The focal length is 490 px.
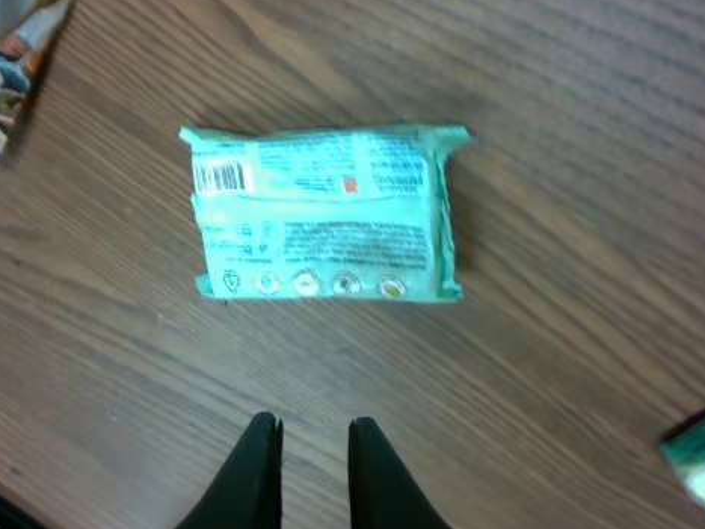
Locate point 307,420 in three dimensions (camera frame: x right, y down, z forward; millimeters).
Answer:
(-25, 85, 267)

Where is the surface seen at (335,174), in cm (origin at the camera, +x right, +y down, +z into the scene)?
(-0.7, -3.6, 19.7)

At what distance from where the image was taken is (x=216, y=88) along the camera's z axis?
8.90 inches

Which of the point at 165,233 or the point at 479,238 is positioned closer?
the point at 479,238

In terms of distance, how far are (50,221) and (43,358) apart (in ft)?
0.300

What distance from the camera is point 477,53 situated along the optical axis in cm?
19.9

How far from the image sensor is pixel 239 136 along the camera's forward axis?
9.01 inches

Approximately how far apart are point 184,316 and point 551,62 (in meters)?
0.214

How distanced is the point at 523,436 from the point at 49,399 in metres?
0.285

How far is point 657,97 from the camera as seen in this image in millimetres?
191

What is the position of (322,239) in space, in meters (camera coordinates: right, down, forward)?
(-0.013, -0.010, 0.204)

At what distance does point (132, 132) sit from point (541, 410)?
243 mm

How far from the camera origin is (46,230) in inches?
10.61

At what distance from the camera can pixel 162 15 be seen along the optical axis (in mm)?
222

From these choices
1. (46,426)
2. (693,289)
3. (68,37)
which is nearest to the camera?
(693,289)

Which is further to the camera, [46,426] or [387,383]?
[46,426]

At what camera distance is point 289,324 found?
0.829 feet

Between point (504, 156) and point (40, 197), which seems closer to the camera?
point (504, 156)

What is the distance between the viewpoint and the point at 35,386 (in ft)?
0.999

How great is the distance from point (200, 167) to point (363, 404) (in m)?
0.144

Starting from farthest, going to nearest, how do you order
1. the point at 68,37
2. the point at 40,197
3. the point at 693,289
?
the point at 40,197 → the point at 68,37 → the point at 693,289

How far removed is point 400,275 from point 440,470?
0.121 metres

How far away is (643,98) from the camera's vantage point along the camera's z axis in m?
0.192
